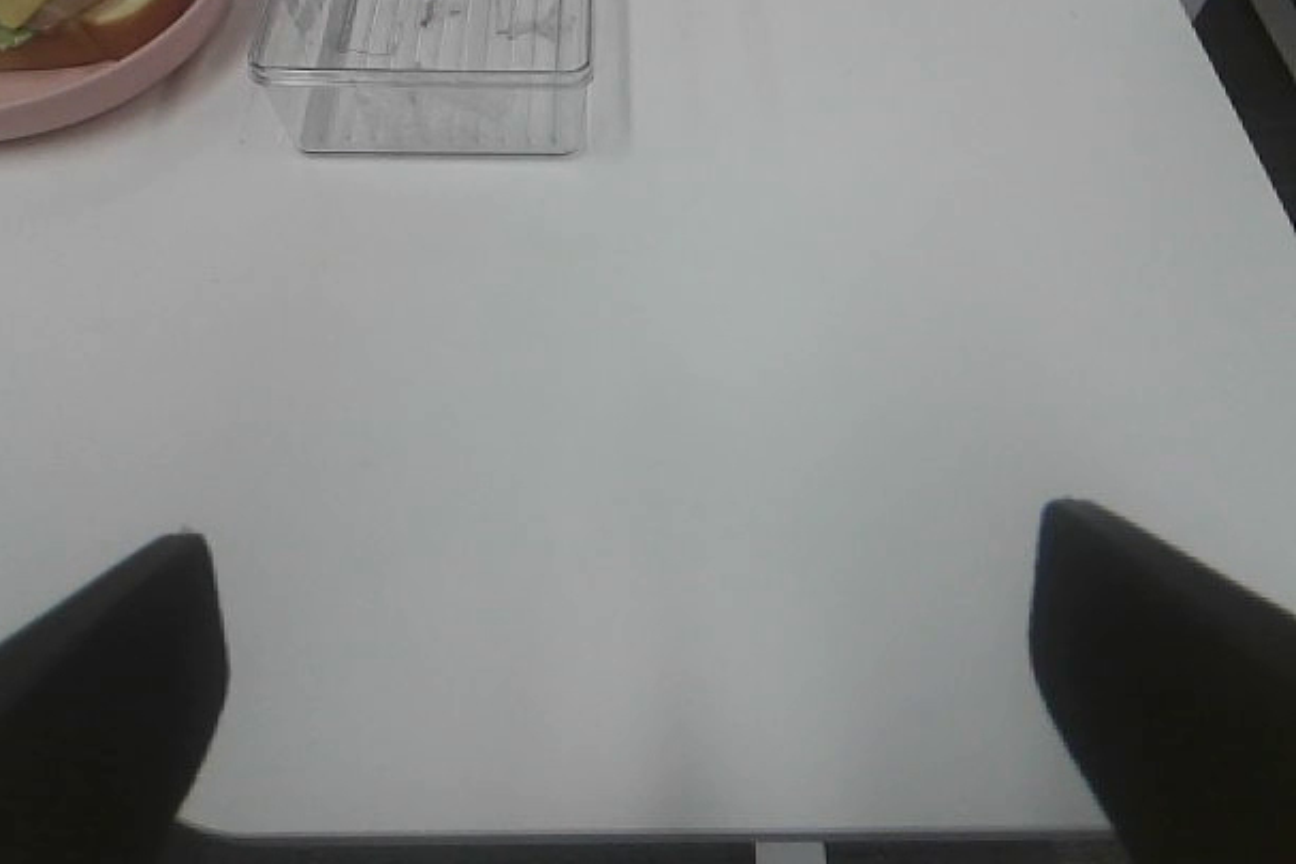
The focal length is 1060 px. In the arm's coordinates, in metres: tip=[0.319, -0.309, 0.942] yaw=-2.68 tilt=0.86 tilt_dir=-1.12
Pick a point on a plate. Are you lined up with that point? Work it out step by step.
Plate: at (3, 105)
Spot straight below the gripper: (583, 780)
Offset right in the picture ≈ -0.230 m
Offset up in the picture ≈ 0.245 m
Picture right, in the arm's axes = (cos(yaw), sin(yaw)) = (cos(-2.68), sin(-2.68)) = (-0.895, -0.445)
Picture up, in the arm's axes = (-sin(yaw), cos(yaw)) = (0.445, -0.895)
Move = offset right · picture right + offset up · picture up = -0.230 · (-0.895, -0.445) + 0.245 · (0.445, -0.895) = (0.315, -0.117) m
New position = tip + move = (0.319, -0.309) + (0.315, -0.117) = (0.634, -0.426) m
Length of the move = √(0.315² + (-0.117)²) = 0.336 m
Lined up (within 0.02 m)? 0.336 ≥ 0.02, so no
